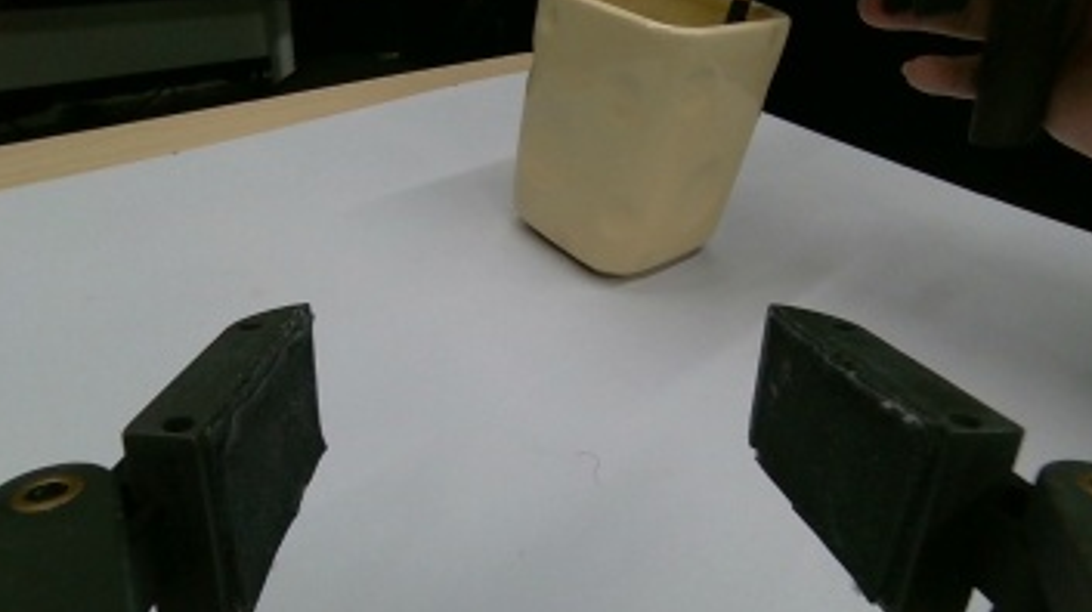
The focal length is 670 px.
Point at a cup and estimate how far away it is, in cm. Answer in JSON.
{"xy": [644, 125], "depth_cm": 25.7}
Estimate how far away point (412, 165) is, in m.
0.382
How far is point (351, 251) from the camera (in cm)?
30.9
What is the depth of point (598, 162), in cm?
27.7
